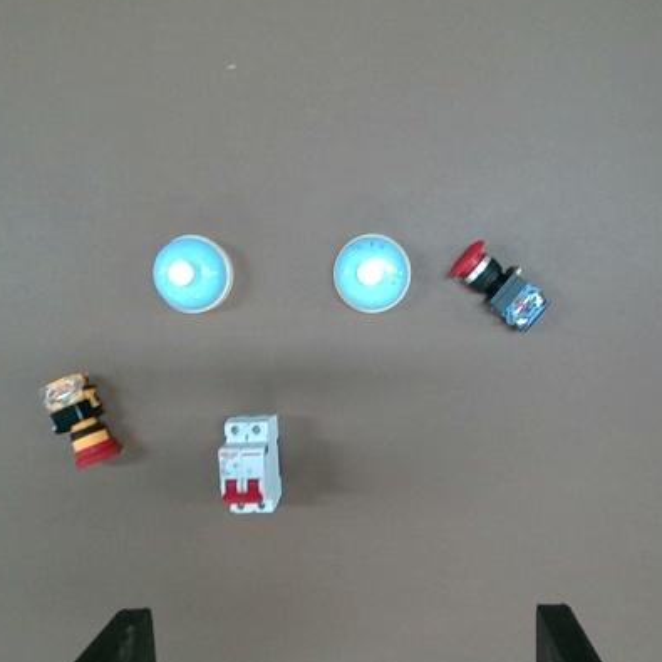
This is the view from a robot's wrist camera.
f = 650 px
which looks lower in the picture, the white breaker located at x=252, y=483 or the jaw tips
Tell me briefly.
The jaw tips are lower in the picture.
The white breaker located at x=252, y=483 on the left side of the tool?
yes
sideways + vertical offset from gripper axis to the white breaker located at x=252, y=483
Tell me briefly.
Shift 9.1 centimetres left and 5.9 centimetres down.
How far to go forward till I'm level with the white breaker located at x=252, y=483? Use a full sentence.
The forward offset of the white breaker located at x=252, y=483 from the gripper's fingertips along the gripper's pointing direction is 33.7 centimetres.
